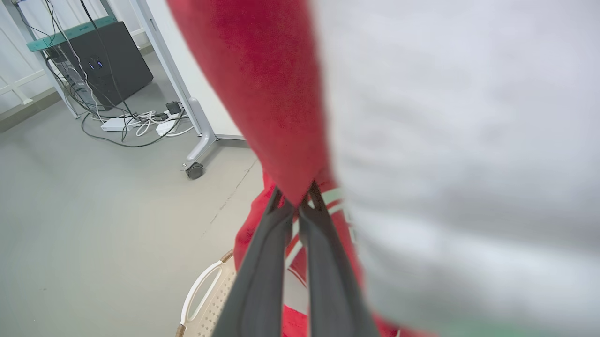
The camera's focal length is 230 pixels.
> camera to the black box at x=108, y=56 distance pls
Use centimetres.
152.0 cm
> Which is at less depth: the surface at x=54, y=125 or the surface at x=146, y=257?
The surface at x=146, y=257
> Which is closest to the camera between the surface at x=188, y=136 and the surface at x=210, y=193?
The surface at x=210, y=193
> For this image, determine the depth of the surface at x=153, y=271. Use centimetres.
62.7 cm
